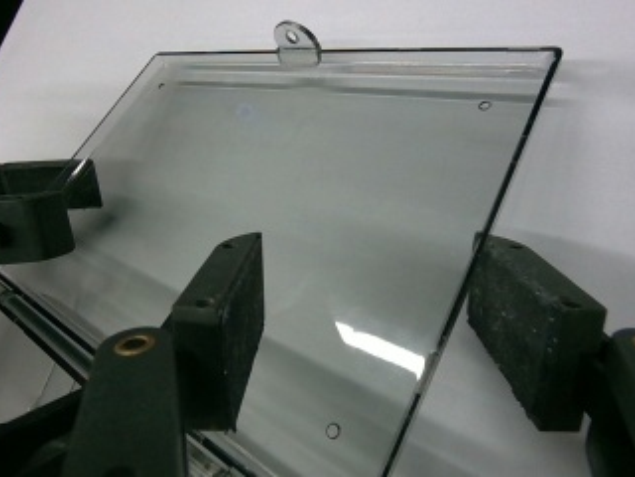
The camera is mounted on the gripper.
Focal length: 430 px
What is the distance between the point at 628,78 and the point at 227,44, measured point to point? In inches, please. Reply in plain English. The point at 227,44 lies at a distance from the point at 628,78 of about 6.7in.
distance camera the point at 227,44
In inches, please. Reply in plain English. The z-distance from the camera to the point at 227,44 is 8.3in.
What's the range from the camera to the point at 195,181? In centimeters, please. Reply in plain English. From the lens, the point at 195,181 is about 19.3cm away.
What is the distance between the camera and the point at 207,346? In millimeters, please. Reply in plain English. Relative to the camera, the point at 207,346 sits at a depth of 66mm.
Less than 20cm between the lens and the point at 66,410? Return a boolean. True
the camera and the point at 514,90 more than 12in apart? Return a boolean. False
